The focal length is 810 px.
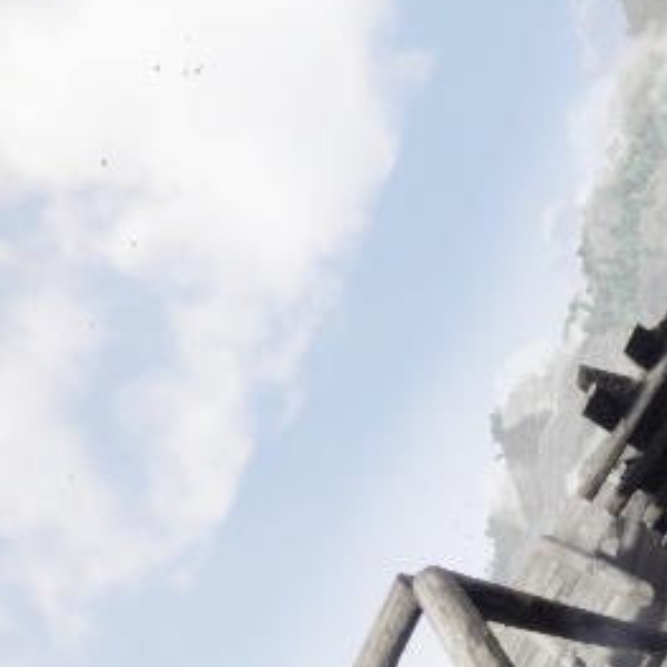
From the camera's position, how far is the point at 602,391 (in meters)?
8.79

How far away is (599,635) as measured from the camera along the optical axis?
1005 cm

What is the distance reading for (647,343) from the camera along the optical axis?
29.1ft

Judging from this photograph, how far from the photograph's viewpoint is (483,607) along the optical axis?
879cm

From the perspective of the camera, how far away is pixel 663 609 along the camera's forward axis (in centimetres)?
1575

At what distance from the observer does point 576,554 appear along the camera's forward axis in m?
18.6

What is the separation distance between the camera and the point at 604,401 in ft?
29.0

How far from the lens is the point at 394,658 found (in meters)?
8.54

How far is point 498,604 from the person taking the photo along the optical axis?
8911mm
